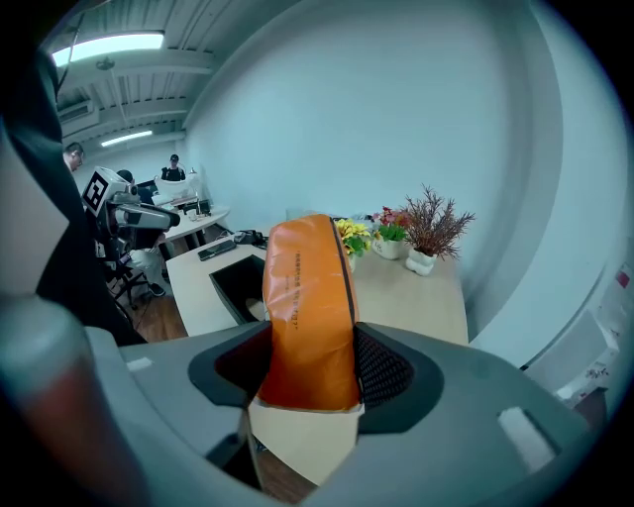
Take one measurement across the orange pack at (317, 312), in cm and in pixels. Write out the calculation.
Physical size ≈ 5.4 cm
Endpoints: (269, 312), (357, 312)
Size in pixels = 357 - 269 = 88 px
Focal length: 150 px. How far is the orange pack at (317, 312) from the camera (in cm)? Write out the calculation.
Depth = focal length * physical size / size in pixels = 150 * 5.4 / 88 = 9.2 cm
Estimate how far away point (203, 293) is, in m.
0.37
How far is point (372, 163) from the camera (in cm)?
77.5
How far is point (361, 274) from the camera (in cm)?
46.4
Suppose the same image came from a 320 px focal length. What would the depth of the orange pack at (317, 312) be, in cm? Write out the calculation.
Depth = focal length * physical size / size in pixels = 320 * 5.4 / 88 = 19.6 cm
